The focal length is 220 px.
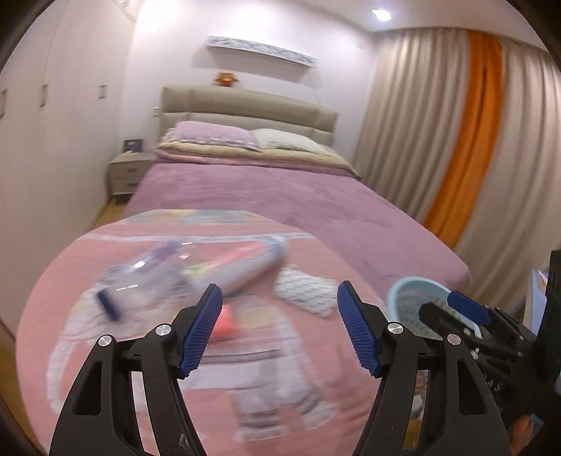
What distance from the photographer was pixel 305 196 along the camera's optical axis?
46.90 inches

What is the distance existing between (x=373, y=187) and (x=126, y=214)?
233.1cm

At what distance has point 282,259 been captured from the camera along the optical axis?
1.096ft

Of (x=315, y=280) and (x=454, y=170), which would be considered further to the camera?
(x=454, y=170)

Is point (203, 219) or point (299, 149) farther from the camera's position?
point (299, 149)

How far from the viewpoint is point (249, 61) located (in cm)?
165.7

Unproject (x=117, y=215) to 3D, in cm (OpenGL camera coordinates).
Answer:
(-140.9, 14.3, -148.3)

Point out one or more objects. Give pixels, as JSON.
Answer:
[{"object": "ceiling lamp", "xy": [382, 13]}]

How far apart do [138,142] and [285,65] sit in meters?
1.705

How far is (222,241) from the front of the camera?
366mm

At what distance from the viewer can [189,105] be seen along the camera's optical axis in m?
1.595

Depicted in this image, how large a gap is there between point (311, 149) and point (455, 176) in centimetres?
129.1

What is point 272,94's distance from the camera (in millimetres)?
1885

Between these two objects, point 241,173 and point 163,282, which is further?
point 241,173

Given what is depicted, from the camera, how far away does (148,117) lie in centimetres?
162.5

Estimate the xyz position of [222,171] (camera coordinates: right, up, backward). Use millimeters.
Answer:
(-366, 380, -1300)

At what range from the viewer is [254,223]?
1.436ft

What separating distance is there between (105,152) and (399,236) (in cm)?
234.7
